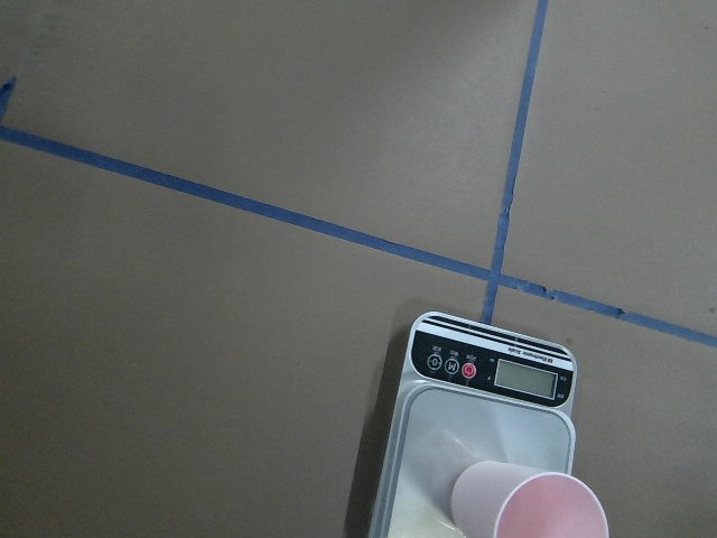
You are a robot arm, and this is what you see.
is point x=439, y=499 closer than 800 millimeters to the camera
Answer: yes
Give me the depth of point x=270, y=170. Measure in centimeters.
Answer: Roughly 41.5 centimeters.
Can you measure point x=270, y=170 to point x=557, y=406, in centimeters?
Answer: Somewhere around 30.0 centimeters.
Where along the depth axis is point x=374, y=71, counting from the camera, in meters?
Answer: About 0.447 meters from the camera.
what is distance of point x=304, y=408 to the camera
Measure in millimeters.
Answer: It's 399 millimeters away.
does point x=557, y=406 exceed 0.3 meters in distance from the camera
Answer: yes
